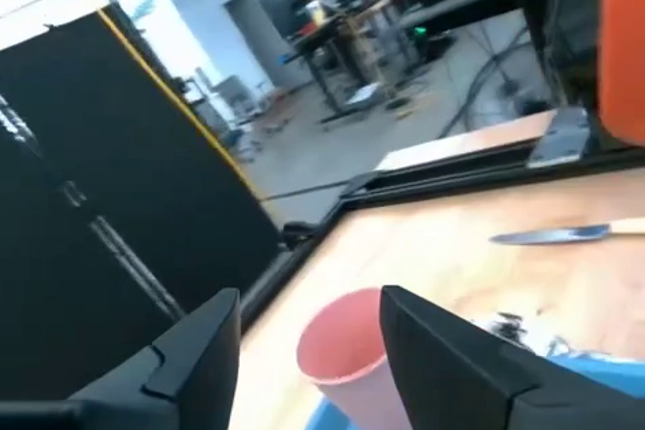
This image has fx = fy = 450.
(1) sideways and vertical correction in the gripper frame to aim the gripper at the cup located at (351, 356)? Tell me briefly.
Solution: Shift 46 mm right and 124 mm down.
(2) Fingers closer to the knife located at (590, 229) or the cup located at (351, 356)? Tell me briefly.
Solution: The answer is the cup.
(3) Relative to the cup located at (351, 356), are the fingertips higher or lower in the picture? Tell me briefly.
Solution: The fingertips are higher in the picture.
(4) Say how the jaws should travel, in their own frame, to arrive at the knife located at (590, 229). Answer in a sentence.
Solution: It's 275 mm right, 80 mm down and 265 mm forward in the gripper's frame.
